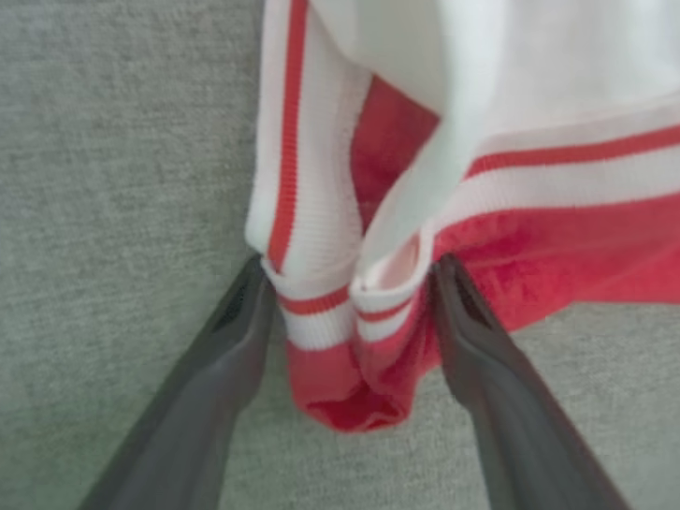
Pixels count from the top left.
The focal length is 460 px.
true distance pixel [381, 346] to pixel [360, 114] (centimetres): 5
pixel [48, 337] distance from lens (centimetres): 8
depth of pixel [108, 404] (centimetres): 9
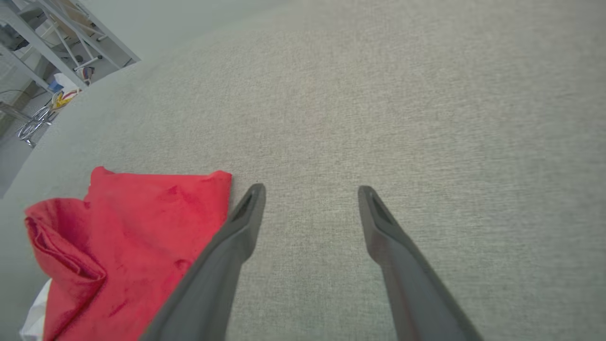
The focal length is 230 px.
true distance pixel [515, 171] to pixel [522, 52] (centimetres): 11
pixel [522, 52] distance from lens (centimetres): 17
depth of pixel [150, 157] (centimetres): 26
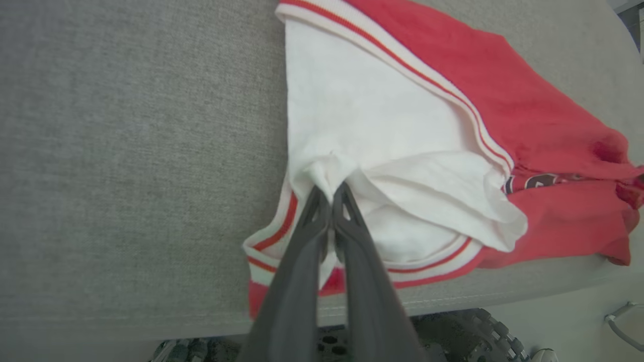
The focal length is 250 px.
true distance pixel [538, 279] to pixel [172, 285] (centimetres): 29
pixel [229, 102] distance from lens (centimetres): 11
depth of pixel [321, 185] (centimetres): 9
